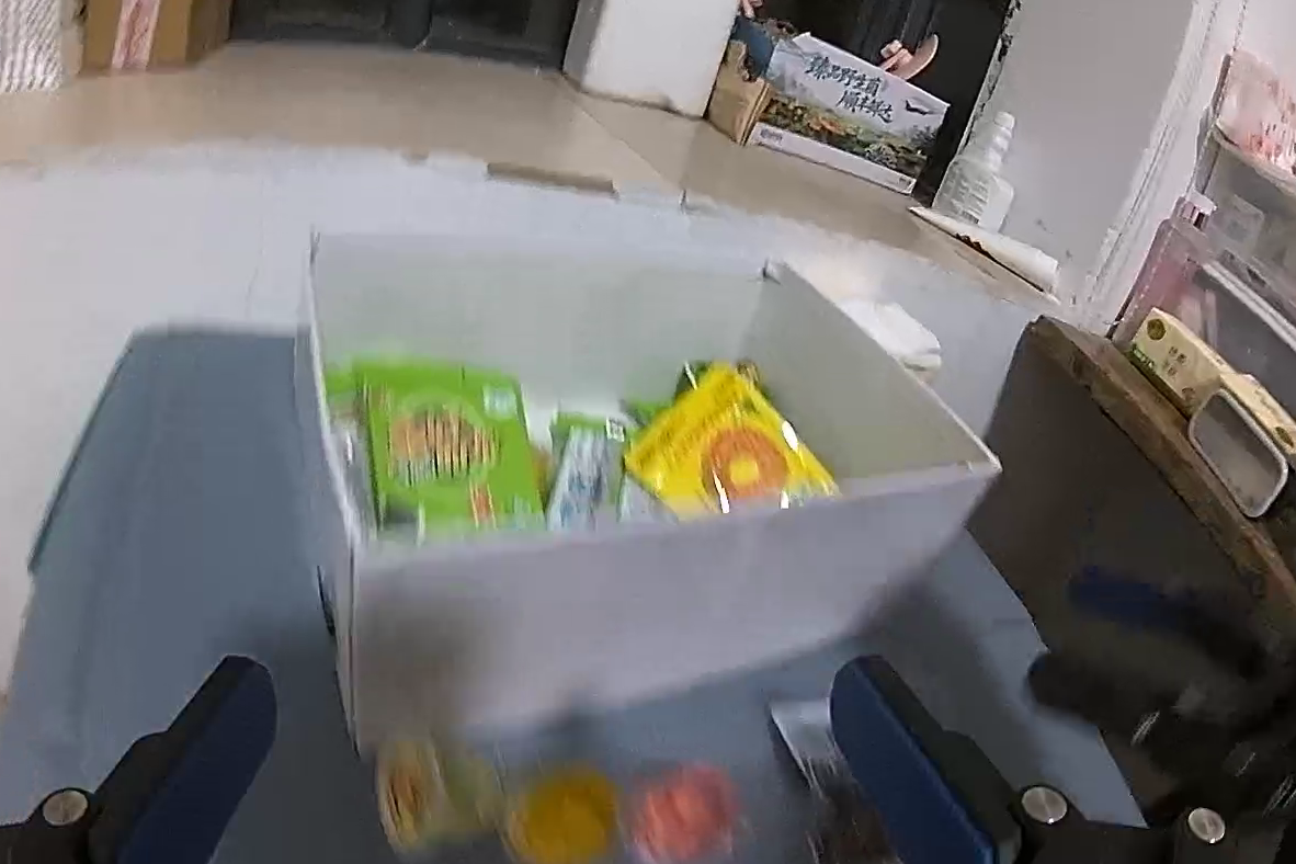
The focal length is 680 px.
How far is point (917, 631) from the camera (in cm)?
34.5
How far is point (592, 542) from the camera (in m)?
0.180
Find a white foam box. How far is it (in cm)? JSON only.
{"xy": [495, 628], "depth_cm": 19.5}
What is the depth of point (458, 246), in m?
0.325
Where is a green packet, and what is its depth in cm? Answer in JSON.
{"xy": [452, 461], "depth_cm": 29.8}
